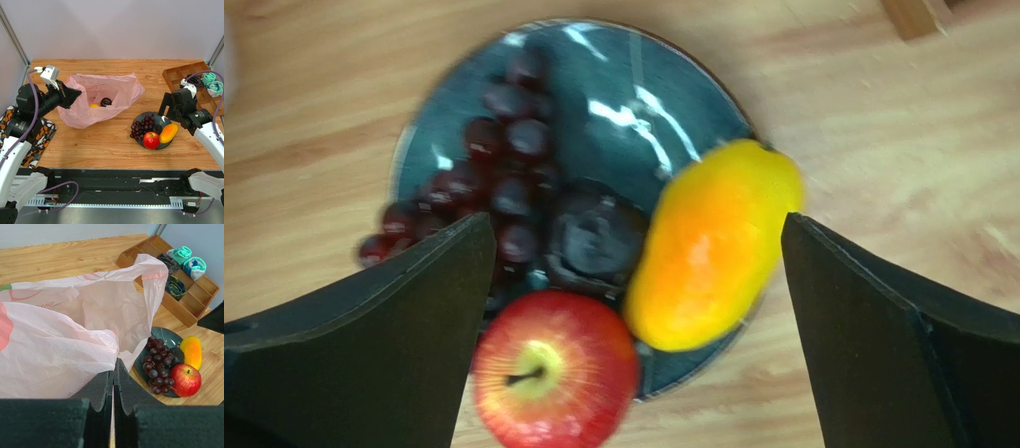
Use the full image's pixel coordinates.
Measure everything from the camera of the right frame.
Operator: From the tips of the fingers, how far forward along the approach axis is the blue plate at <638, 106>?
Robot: approximately 129 millimetres
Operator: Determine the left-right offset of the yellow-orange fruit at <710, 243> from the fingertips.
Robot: right: 32 millimetres
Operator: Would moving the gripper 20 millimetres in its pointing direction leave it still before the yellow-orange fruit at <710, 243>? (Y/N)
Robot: Y
